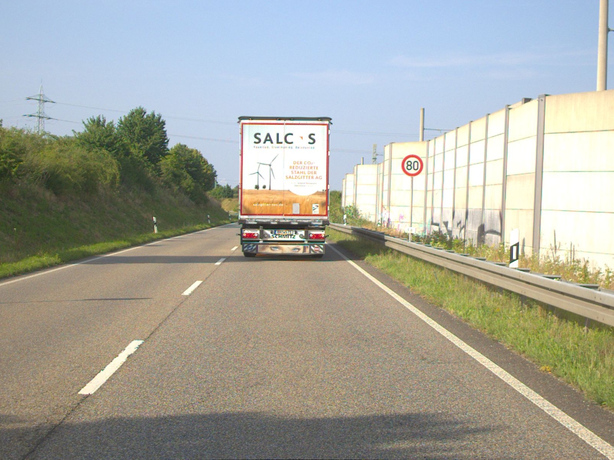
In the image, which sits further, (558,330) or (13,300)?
(13,300)

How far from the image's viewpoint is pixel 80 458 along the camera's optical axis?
798cm

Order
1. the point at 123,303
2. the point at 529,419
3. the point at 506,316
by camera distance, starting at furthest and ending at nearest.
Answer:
the point at 123,303 > the point at 506,316 > the point at 529,419

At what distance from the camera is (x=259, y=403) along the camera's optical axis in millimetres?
10357

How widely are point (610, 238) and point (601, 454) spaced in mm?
25067

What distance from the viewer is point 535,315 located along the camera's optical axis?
16.3 metres

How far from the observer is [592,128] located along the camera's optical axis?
3341cm

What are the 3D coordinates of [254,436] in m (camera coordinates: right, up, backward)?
(-0.35, -1.36, -8.73)

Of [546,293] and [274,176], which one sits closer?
[546,293]

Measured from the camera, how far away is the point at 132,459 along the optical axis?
789 cm

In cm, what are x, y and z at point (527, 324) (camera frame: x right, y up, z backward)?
(266, -114, -1590)

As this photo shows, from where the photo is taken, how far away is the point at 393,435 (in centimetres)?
892

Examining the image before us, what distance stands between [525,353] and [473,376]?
2.17m

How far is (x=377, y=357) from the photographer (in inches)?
530

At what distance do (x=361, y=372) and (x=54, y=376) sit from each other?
2.80 metres

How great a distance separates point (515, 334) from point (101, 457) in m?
7.72

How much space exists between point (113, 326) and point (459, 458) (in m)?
9.13

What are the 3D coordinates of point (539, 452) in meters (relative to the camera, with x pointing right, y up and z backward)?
(1.47, -1.41, -8.36)

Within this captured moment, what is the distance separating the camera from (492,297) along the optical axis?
68.6 feet

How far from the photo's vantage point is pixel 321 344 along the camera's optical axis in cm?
1451

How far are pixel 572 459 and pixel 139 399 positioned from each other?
3746 millimetres

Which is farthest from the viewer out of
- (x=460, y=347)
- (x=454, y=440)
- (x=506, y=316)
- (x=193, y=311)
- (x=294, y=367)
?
(x=193, y=311)
